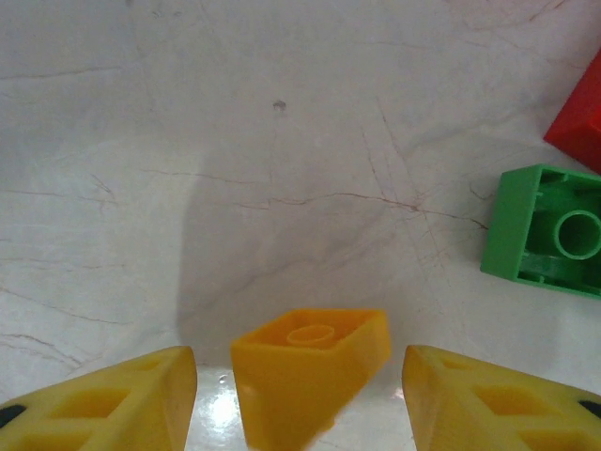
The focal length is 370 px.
(1) What's the range from the camera to the pale marbled tabletop near [235, 141], in centimetres?
Solution: Around 11.9 centimeters
(2) Which of the surface at [139, 59] and the yellow-orange lego brick near [310, 371] is at the greater distance from the camera?
Solution: The surface at [139, 59]
(3) What is the depth value of the surface at [147, 136], in centimetres?
Solution: Around 12.0 centimeters
(4) how far away is the green brick near [549, 230] from the surface at [394, 357]
(in centimetres)
Solution: Around 5.9 centimeters
(5) Which one is deeper in the image, the surface at [394, 357] or the green brick near [549, 230]?
Solution: The surface at [394, 357]
(6) I want to know how far the red brick near [582, 117] is from the camera. (in centimetres)
Solution: Around 10.3 centimeters
(7) What depth would a depth sensor at the camera report for the surface at [549, 85], in centimetres?
Solution: Around 11.6 centimeters
(8) Compute the depth of the surface at [321, 154] in camera coordinates. (in centimetres)
Solution: Around 11.8 centimeters
